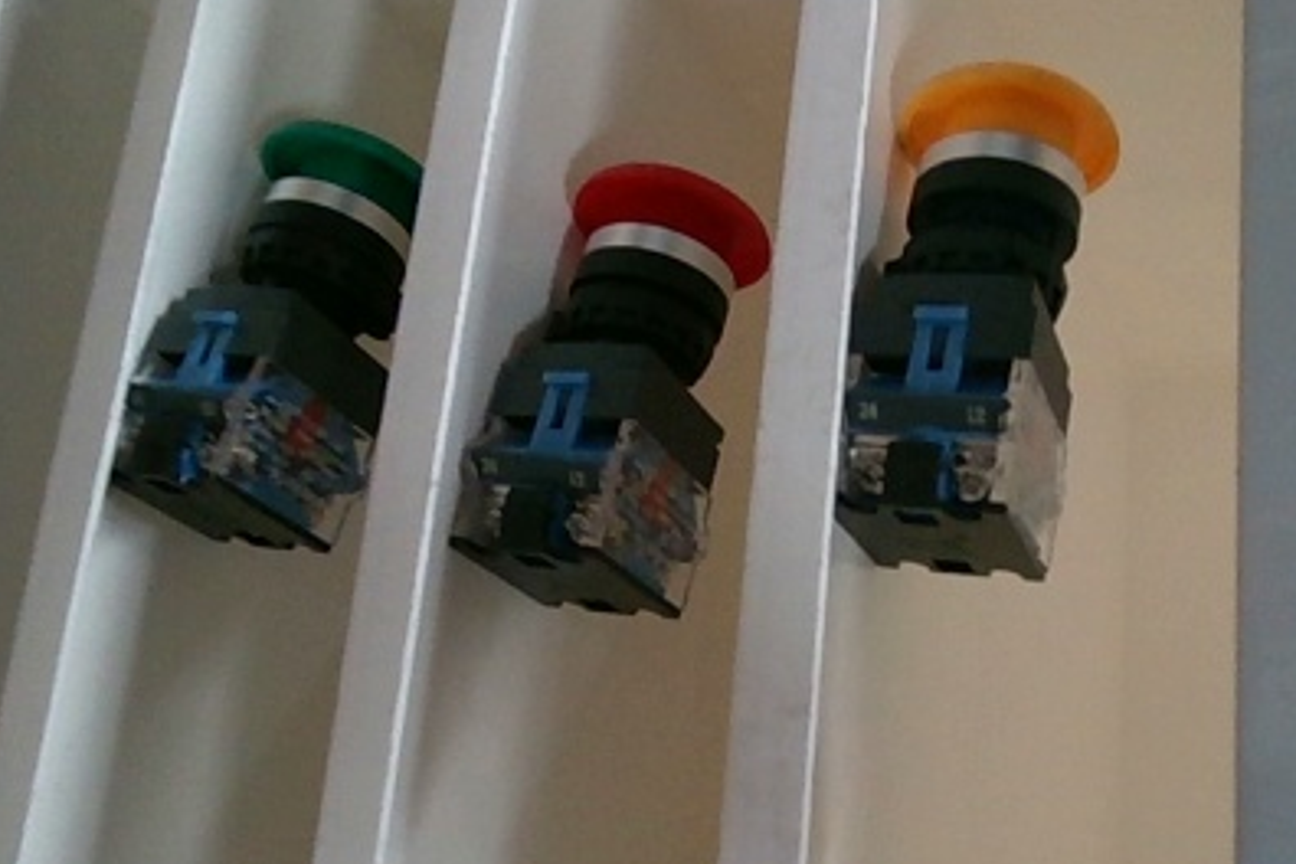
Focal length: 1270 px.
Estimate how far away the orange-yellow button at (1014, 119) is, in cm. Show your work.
Physical size: about 3.5 cm
Edges: (910, 103), (1117, 135)
Size in pixels = sqrt((1117 - 910)^2 + (135 - 103)^2) = 209 px
Depth = focal length * physical size / size in pixels = 1270 * 3.5 / 209 = 21.3 cm
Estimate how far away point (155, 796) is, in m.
0.22
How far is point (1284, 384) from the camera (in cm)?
14.8
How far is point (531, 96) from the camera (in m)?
0.22
